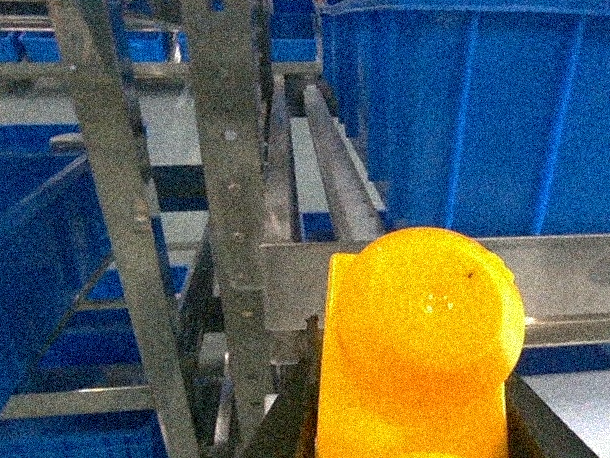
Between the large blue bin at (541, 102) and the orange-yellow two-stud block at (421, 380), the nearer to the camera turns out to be the orange-yellow two-stud block.
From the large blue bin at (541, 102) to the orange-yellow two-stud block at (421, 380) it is 30.4 cm.
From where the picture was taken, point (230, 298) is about 52.4 cm away.
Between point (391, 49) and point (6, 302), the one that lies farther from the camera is point (6, 302).
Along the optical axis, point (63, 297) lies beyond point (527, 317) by 27.7 cm.
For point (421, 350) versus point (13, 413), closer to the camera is point (421, 350).
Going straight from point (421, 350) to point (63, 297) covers 67.9 cm.
